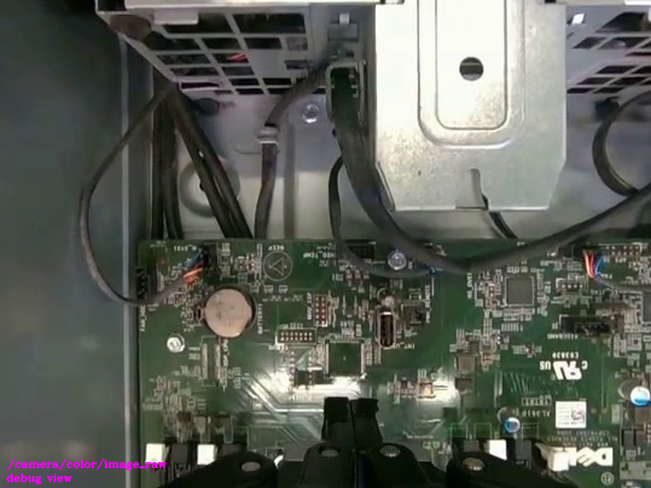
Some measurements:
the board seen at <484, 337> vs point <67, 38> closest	Point <67, 38>
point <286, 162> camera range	21.7 cm
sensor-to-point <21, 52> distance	13.0 cm
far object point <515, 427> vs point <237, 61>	Point <515, 427>
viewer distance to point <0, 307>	12.3 cm
